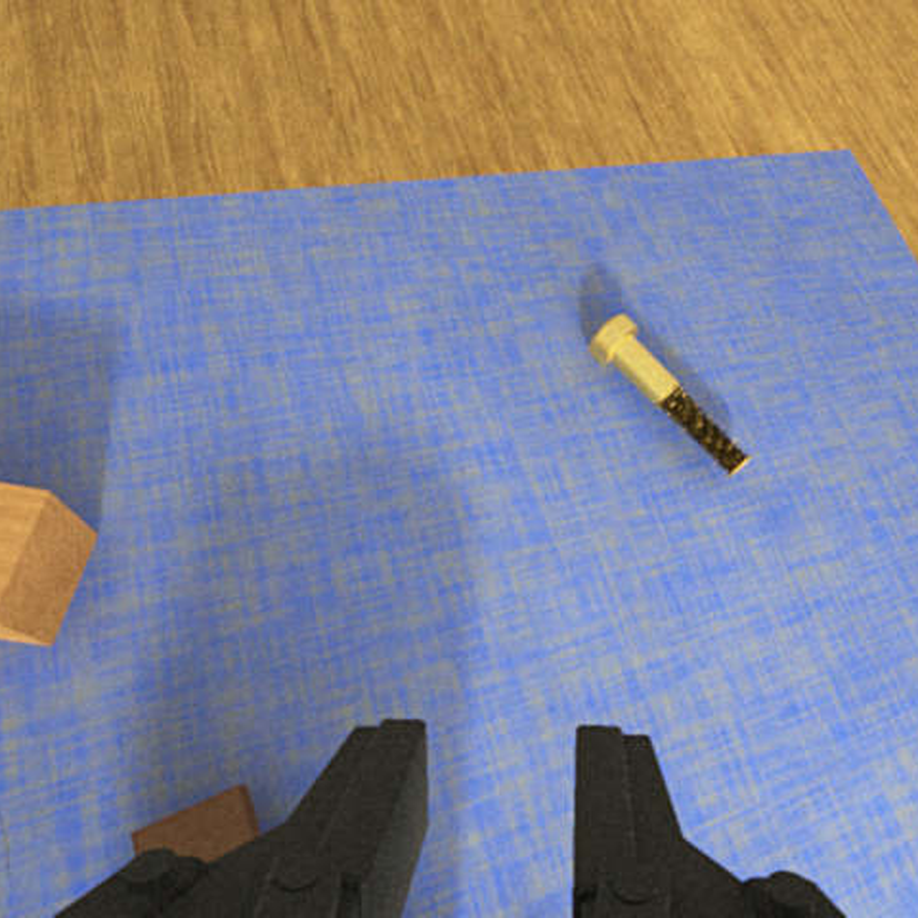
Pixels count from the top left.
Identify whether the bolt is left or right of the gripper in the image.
That's right.
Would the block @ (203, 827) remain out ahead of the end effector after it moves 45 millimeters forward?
yes
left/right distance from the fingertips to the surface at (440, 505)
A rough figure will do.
That's 47 millimeters to the left.
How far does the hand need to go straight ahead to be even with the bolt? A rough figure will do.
233 millimeters from the fingertips.
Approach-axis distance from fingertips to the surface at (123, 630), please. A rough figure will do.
Roughly 136 millimeters ahead of the tips.
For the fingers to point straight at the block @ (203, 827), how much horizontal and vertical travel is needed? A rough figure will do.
The move is 101 millimeters to the left and 85 millimeters down.
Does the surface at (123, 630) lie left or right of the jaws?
My answer: left.
